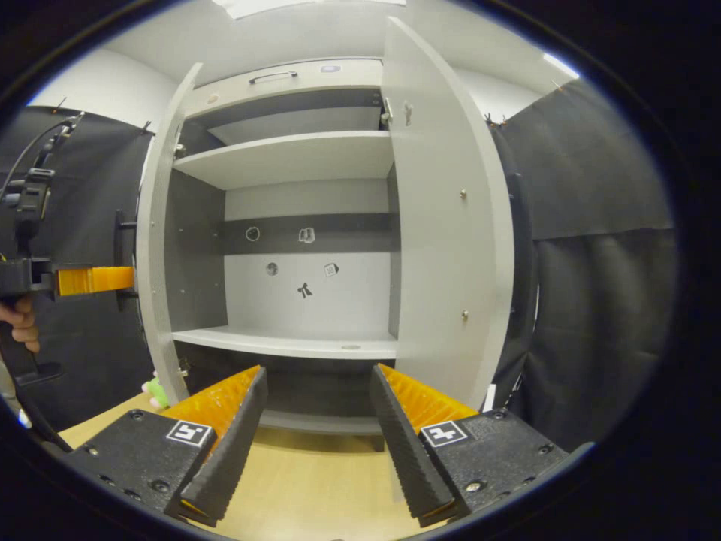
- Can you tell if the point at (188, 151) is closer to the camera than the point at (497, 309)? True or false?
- false
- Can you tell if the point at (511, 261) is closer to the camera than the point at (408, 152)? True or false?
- true
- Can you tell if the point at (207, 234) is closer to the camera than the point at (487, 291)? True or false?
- false
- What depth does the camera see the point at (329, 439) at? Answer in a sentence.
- It's roughly 29.9 cm from the lens.
